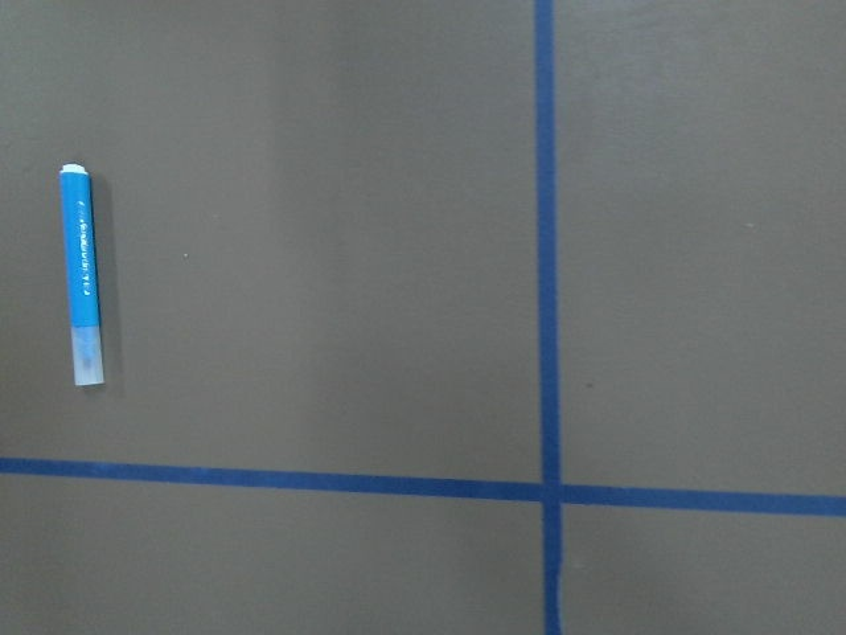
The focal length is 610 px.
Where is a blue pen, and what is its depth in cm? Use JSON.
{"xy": [74, 181], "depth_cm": 36.9}
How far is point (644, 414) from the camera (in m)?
0.320
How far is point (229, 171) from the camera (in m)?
0.362
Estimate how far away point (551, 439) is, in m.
0.329
